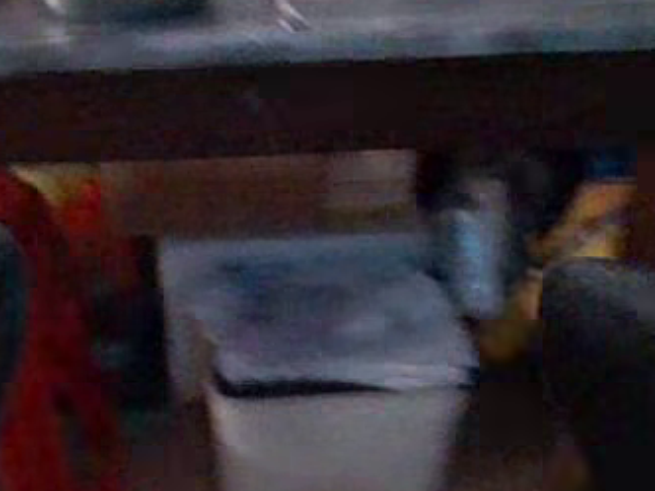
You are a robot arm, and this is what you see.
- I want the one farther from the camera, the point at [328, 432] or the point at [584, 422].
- The point at [328, 432] is the farther one.
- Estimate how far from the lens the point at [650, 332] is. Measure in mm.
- The point at [650, 332] sits about 85 millimetres away.
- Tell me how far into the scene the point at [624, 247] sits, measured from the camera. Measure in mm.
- Estimated at 705 millimetres.
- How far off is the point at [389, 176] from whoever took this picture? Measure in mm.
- Maybe 1079 millimetres.
